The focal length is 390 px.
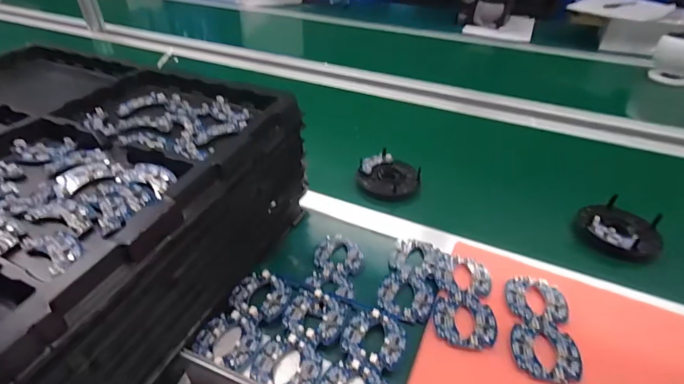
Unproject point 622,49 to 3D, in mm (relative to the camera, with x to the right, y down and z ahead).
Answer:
(847, -431, 1230)

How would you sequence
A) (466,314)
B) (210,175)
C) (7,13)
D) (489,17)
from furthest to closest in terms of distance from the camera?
(489,17)
(7,13)
(466,314)
(210,175)

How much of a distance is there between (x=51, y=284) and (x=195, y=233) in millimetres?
127

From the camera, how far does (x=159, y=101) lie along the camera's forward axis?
1.716ft

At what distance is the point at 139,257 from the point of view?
0.31m

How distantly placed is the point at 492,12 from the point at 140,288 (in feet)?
4.67

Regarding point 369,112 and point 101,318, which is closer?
point 101,318

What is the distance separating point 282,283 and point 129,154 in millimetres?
223

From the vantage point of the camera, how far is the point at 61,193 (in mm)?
370

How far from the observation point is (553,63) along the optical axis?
3.983 feet

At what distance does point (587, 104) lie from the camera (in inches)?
47.60

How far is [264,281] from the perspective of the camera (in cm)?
46.2

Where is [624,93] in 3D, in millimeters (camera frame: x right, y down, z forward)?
(802, -278, 1152)

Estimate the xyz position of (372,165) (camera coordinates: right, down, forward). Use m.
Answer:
(0.050, -0.043, 0.658)

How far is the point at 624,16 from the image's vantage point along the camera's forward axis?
121.5 centimetres

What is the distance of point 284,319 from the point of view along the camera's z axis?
42.5cm

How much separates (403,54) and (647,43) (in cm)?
76.7

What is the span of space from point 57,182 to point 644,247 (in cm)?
71.3

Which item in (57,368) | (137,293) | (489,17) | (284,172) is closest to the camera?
(57,368)

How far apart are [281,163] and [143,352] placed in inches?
10.25

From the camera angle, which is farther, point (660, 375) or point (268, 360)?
point (660, 375)

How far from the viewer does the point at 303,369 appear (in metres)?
0.38

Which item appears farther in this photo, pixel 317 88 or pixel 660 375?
pixel 317 88
